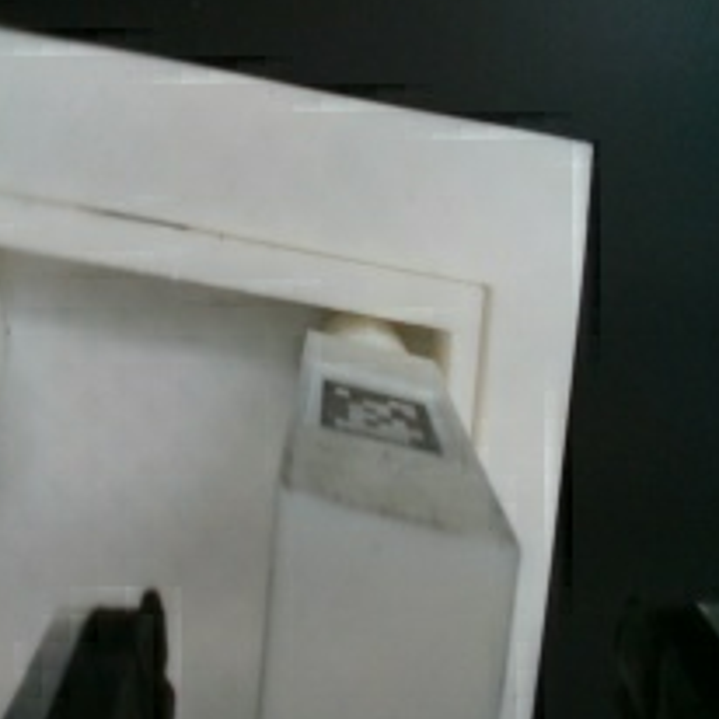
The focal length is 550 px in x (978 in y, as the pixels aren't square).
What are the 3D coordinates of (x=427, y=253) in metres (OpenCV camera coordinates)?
(0.016, -0.014, 0.130)

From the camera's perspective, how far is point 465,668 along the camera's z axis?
0.230ft

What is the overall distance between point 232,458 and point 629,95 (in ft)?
0.41

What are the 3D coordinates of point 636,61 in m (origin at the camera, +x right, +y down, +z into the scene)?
(0.076, -0.046, 0.153)

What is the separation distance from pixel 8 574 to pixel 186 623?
0.05 metres

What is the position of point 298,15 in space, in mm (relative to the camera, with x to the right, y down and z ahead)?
(-16, -52, 149)

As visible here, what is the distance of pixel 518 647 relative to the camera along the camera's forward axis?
140 millimetres

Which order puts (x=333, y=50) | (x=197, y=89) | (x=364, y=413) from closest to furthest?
(x=364, y=413) → (x=197, y=89) → (x=333, y=50)

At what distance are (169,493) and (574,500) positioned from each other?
0.12 metres

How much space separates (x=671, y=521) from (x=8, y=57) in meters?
0.19

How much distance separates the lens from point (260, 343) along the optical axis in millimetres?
157

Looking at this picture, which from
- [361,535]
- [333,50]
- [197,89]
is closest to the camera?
[361,535]

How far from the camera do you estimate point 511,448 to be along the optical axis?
0.447 ft

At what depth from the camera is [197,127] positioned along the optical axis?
0.12m

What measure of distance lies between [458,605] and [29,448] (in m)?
0.14

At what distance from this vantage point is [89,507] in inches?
6.34

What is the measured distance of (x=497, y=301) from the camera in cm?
13.2

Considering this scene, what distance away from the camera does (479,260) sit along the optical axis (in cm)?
13.0

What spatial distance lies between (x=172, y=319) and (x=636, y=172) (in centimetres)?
13.3

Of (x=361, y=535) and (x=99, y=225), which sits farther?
(x=99, y=225)

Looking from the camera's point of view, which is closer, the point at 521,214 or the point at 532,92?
the point at 521,214

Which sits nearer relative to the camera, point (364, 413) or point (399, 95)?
point (364, 413)

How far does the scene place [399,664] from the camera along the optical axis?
0.07m
